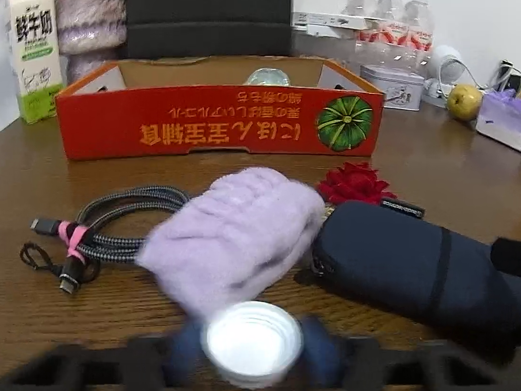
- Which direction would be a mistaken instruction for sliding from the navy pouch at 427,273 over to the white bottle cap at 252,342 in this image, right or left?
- right
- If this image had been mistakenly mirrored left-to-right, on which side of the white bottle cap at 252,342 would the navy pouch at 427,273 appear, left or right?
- left
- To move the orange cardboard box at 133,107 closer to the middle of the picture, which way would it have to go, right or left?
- right
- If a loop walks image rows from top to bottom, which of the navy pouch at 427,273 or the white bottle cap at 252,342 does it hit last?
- the white bottle cap
